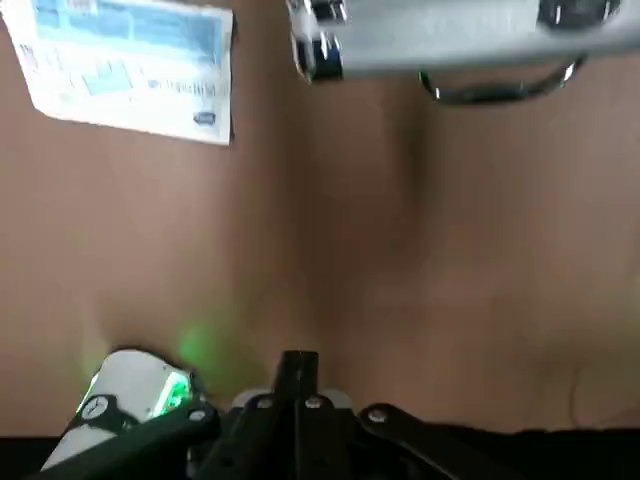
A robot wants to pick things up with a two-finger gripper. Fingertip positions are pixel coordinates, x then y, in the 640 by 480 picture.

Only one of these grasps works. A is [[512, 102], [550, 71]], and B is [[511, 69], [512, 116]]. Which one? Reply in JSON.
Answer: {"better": "B", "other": "too_narrow"}

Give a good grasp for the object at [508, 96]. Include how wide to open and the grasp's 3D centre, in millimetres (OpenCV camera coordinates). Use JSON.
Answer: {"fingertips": [[488, 70], [544, 107]], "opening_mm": 78, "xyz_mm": [215, -171, 423]}

